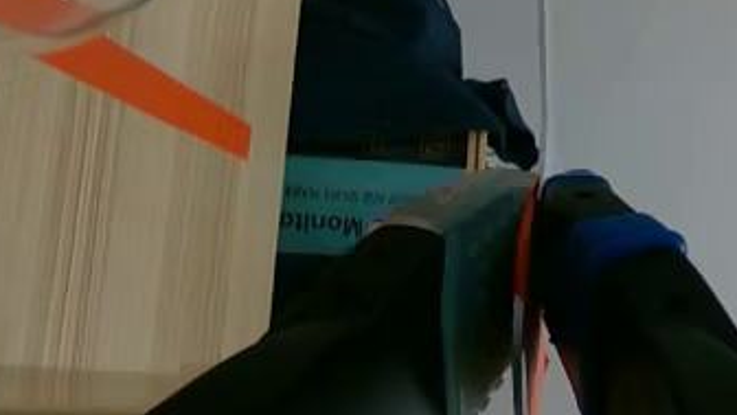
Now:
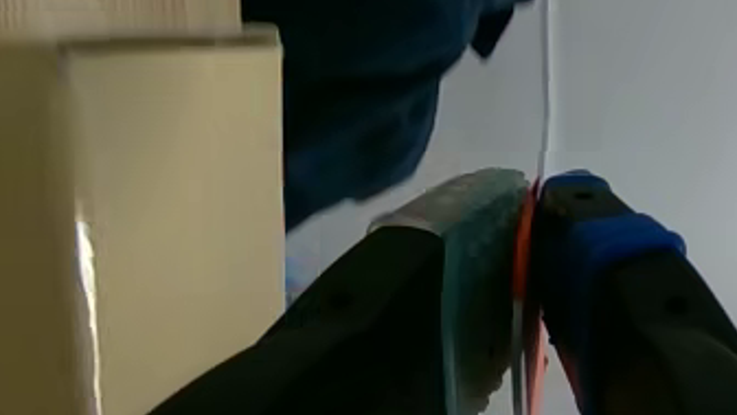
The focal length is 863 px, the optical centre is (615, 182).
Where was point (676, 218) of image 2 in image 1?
out of view
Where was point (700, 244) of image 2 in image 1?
out of view
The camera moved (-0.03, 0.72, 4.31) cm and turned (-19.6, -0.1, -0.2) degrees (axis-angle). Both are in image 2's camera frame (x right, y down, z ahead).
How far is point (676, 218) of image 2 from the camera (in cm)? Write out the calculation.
Same point in image 1: out of view, so can't triangulate
Estimated depth ≈ 180.7 cm
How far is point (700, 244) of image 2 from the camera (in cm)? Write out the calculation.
Same point in image 1: out of view, so can't triangulate
Estimated depth ≈ 190.0 cm
